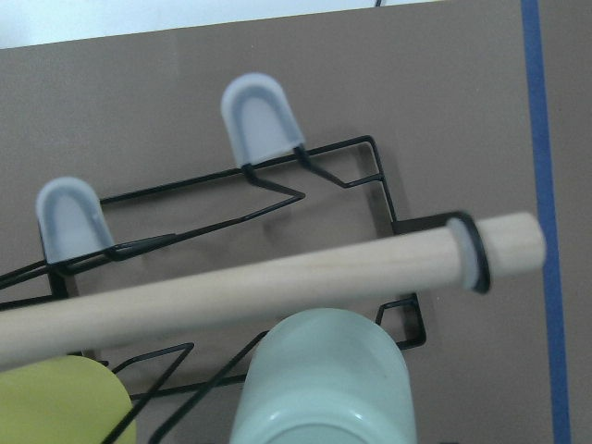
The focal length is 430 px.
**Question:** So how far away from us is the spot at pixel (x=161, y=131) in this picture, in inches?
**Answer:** I'd say 12.0 in.

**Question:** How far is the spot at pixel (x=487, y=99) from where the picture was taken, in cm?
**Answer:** Depth: 28.6 cm.

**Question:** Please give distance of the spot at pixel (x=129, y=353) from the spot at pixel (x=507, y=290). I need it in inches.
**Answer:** 10.2 in or so.

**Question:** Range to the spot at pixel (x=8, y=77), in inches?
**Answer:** 12.3 in.

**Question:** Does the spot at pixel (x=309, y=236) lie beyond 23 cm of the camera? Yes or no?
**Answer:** Yes.

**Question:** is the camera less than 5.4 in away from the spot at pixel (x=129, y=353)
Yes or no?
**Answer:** No.

